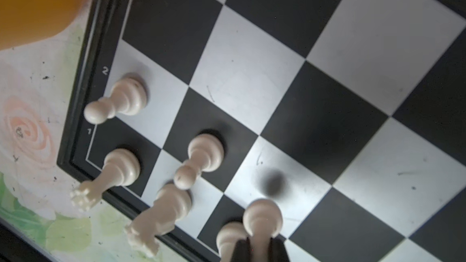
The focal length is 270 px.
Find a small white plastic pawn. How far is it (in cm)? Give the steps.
Location: (206, 149)
Opposite edges: (188, 189), (213, 136)
Size in pixels = sqrt((213 - 188)^2 + (189 - 136)^2) = 59 px
Actual size ≈ 2.3 cm
Distance from the camera = focal length * actual size / size in pixels = 270 * 2.3 / 59 = 10.5 cm
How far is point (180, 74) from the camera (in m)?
0.115
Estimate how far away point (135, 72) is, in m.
0.121
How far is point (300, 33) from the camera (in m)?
0.097
